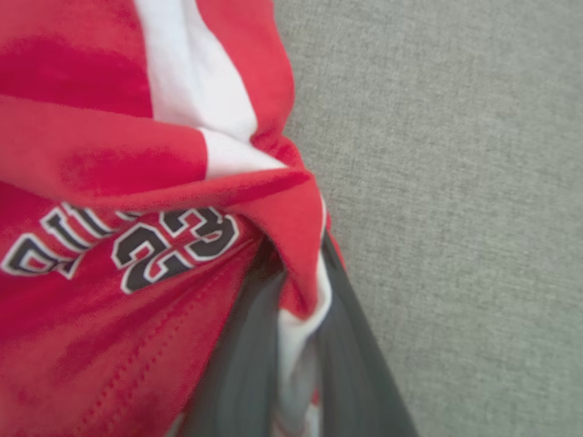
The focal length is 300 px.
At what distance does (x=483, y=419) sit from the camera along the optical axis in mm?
89

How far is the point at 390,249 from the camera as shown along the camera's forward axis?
0.094 meters

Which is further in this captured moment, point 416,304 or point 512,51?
point 512,51

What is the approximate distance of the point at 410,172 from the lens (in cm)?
9.9

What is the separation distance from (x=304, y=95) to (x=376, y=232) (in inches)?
2.06

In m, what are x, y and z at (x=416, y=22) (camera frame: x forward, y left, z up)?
(0.111, -0.048, 0.076)

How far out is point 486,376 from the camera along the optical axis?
0.297 ft

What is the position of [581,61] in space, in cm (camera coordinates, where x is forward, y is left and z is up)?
(11.6, -12.1, 6.5)

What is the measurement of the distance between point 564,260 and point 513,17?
10.0cm

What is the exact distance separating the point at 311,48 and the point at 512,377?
12.8cm

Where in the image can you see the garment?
(80, 152)

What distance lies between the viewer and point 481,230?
98 mm

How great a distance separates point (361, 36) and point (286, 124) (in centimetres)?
4.6

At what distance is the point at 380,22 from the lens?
0.357 ft

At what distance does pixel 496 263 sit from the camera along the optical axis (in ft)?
0.317

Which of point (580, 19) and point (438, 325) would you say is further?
point (580, 19)

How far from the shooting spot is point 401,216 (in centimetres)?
9.6
